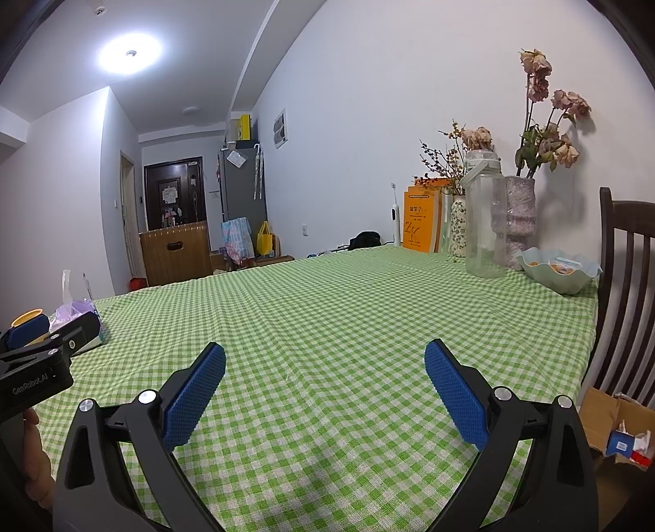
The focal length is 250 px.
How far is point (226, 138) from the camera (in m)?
3.495
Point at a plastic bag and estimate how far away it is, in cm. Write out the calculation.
Location: (237, 239)
Endpoints: (233, 219), (244, 260)
Span in the image = sqrt((244 - 233)**2 + (260 - 219)**2) = 42 px
Real span ~ 45.6 cm
Distance from the camera = focal length * real span / span in the image = 250 * 45.6 / 42 = 271.4 cm
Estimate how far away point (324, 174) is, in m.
1.583
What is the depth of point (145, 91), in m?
1.865
